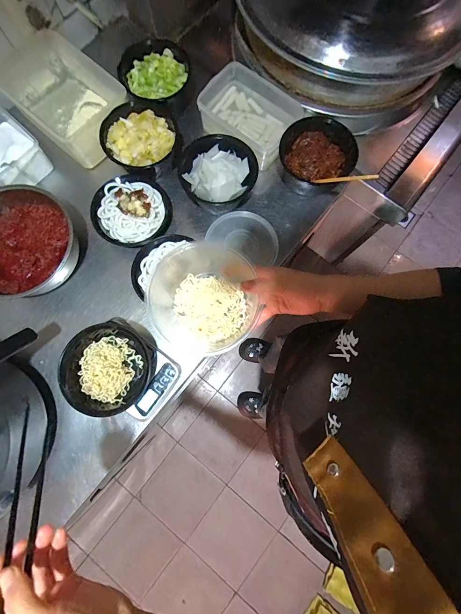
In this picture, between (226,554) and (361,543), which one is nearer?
(361,543)

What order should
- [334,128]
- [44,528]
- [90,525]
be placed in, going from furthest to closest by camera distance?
[90,525] → [334,128] → [44,528]

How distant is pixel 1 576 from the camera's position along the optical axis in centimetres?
24.4

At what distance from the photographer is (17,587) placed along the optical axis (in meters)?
0.239

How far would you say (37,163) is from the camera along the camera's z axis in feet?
2.143

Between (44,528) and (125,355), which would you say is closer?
(44,528)

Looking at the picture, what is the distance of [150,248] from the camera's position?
2.069ft

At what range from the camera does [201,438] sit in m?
1.364

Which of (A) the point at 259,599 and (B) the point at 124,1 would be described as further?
(A) the point at 259,599

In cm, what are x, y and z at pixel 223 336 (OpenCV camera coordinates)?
(-1.1, 4.7, 44.4)

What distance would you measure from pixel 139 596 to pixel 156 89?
180.0 cm

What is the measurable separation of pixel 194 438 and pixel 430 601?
1.361m

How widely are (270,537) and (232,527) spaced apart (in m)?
0.183

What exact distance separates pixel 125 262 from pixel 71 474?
3.704 feet

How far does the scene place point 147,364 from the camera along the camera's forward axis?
22.56 inches

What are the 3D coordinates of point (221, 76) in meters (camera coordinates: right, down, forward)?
(-0.021, -0.563, 0.669)

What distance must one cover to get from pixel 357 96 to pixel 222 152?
15.73 inches

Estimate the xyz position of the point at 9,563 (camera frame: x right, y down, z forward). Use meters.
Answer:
(-0.206, 0.239, 0.255)

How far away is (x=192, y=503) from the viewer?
1.305 metres

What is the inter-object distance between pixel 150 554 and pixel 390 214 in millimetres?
1637

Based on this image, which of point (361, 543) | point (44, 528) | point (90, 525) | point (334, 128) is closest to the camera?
point (361, 543)

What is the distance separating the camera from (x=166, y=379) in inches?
23.02

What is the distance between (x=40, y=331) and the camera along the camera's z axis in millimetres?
601
